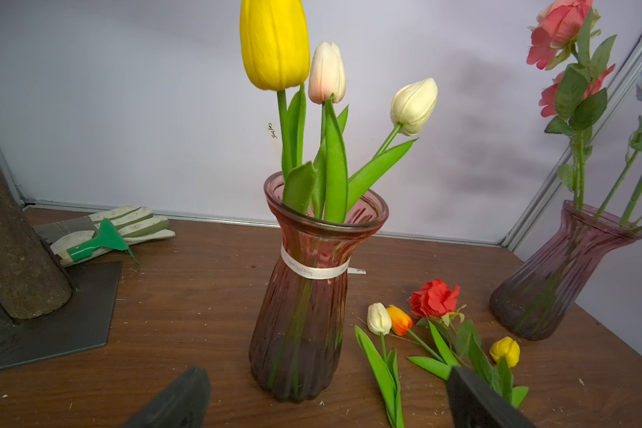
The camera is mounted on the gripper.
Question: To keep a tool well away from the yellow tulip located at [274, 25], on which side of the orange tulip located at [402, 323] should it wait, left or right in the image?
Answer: right

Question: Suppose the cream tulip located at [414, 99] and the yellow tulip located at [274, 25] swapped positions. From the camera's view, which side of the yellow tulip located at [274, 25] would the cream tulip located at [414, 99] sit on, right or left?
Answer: left

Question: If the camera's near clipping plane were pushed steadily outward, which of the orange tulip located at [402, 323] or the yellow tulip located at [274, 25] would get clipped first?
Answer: the yellow tulip

